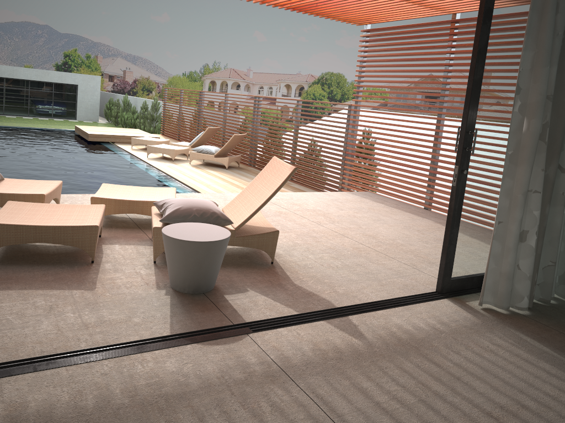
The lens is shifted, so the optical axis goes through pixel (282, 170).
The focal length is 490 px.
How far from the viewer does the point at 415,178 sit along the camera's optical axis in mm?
7406

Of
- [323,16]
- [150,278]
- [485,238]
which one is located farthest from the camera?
[323,16]

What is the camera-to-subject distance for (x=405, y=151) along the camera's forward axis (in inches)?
619

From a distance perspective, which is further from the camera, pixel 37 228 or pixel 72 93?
pixel 72 93

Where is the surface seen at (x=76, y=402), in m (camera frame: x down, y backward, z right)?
(0.97, -2.03, -0.86)

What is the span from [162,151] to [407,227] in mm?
7270

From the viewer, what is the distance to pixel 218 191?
334 inches

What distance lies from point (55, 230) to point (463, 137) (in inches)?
120

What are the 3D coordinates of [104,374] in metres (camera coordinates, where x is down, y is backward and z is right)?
(0.94, -2.24, -0.82)

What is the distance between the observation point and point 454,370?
2605 millimetres

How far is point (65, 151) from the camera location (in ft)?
37.5

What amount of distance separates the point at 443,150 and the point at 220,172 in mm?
5232

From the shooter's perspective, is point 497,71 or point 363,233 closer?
point 497,71

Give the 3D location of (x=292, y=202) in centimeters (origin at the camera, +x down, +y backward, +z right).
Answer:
(44, -669, 14)

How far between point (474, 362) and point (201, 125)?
12.7m

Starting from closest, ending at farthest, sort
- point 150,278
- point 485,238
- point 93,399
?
point 93,399 → point 150,278 → point 485,238

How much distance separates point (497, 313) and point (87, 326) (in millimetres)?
2722

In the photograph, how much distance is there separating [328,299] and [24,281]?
204cm

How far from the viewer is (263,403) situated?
7.05ft

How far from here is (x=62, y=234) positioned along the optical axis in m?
3.57

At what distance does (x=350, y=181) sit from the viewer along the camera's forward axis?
8.73 m

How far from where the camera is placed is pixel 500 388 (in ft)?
8.12

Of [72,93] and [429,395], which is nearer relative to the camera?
[429,395]
